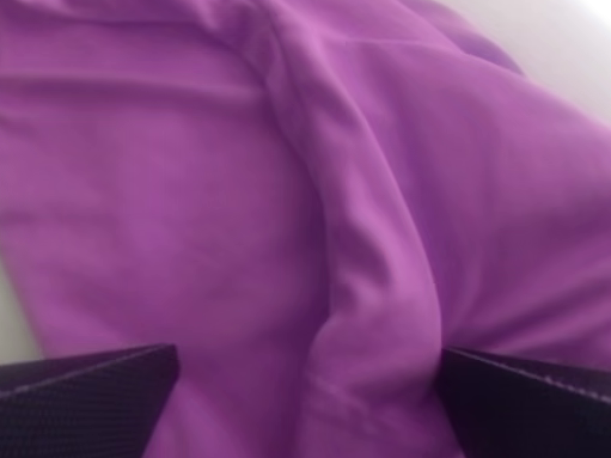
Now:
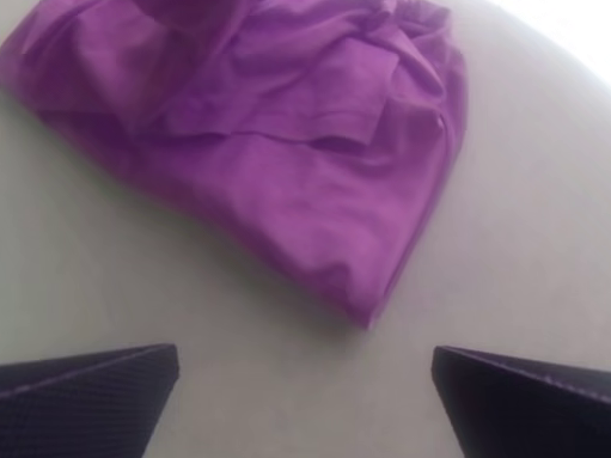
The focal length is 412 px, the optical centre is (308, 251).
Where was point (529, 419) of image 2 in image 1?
on the gripper
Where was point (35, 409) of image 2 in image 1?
on the gripper
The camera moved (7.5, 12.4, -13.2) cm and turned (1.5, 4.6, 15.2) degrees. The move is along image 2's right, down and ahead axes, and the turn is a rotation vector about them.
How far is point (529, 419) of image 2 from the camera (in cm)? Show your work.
Same point in image 1: it moves with the camera, so can't triangulate
Estimated depth ≈ 6.2 cm
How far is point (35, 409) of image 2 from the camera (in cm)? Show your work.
Same point in image 1: it moves with the camera, so can't triangulate
Estimated depth ≈ 5.0 cm
